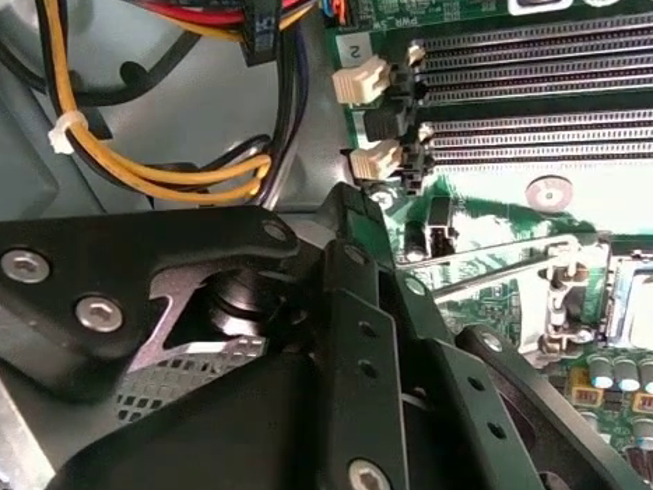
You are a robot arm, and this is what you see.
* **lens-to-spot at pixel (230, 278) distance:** 110 millimeters
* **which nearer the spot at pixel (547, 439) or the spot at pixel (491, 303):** The spot at pixel (547, 439)
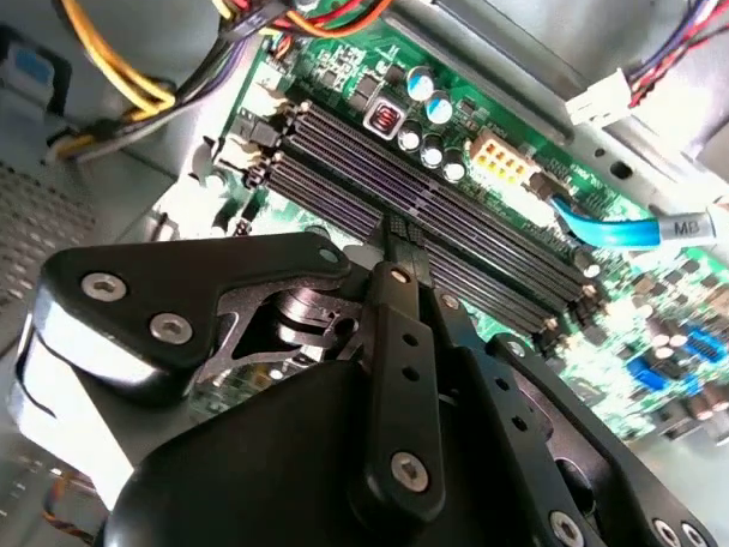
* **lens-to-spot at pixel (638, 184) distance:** 177 millimeters
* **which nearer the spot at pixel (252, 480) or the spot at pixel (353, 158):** The spot at pixel (252, 480)
